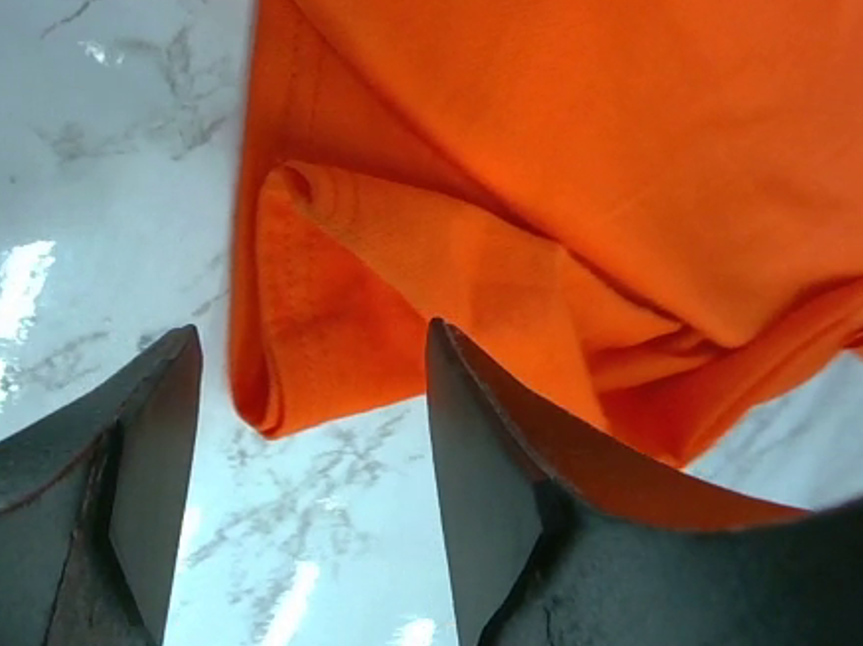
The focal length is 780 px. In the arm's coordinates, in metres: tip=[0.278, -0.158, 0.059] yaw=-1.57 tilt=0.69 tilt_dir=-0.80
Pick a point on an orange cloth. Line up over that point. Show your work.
Orange cloth: pixel (593, 93)
Going straight down, the gripper lands at: (204, 255)
Error right in the image ≈ 0.106 m
Error up in the image ≈ 0.031 m
Image right, in the arm's axes = (cos(yaw), sin(yaw)) = (cos(-1.57), sin(-1.57)) = (0.001, -1.000)
Image up, in the arm's axes = (-sin(yaw), cos(yaw)) = (1.000, 0.001)
Move = error right × image right + error up × image up = 0.106 × (0.001, -1.000) + 0.031 × (1.000, 0.001) = (0.031, -0.106) m
New position = tip + move = (0.278, -0.158) + (0.031, -0.106) = (0.309, -0.264) m
Length of the move = √(0.031² + (-0.106)²) = 0.110 m
Already lined up (within 0.02 m)? 0.110 ≥ 0.02, so no
